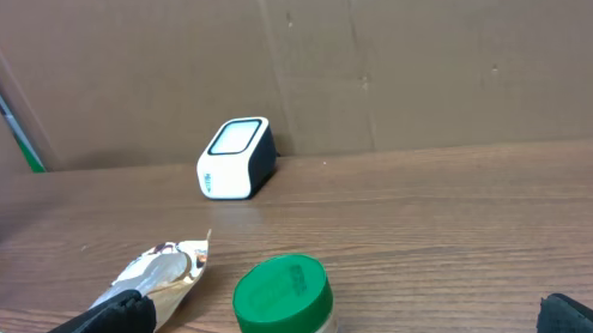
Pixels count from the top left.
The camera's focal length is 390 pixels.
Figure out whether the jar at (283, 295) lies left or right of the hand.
My answer: left.
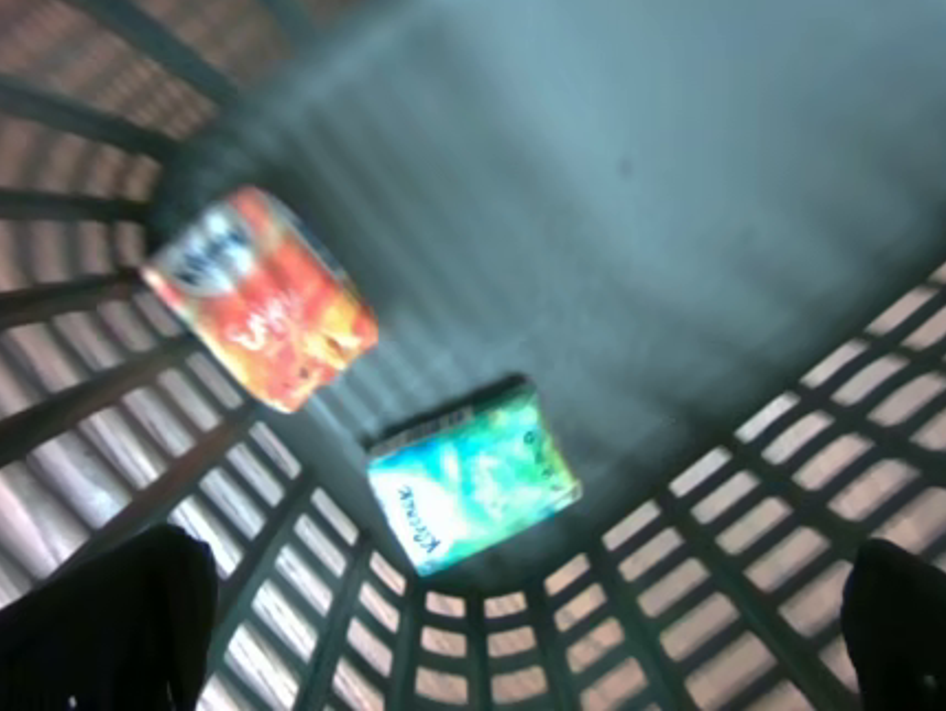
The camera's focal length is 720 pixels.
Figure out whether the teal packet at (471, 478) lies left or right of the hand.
My answer: left.
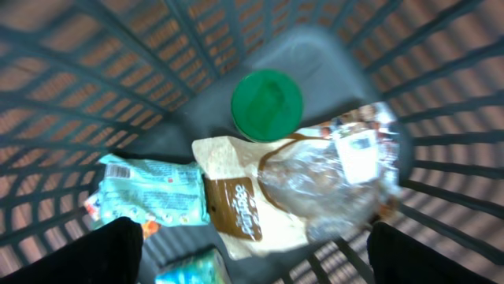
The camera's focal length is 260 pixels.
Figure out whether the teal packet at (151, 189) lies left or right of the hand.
My answer: left.
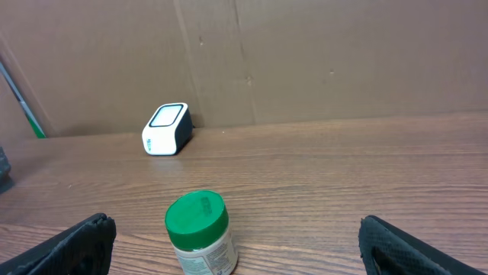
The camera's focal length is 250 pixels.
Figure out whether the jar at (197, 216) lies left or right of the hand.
My answer: left.
